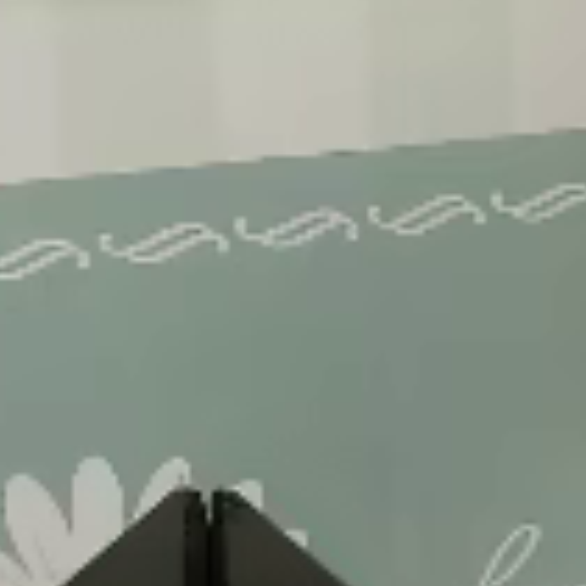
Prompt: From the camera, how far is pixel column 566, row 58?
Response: 0.348 m.

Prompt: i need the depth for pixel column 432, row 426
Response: 0.361 m.

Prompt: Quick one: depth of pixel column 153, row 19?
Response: 0.316 m.

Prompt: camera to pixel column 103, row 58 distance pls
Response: 0.315 m.

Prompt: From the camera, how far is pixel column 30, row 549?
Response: 0.335 m.

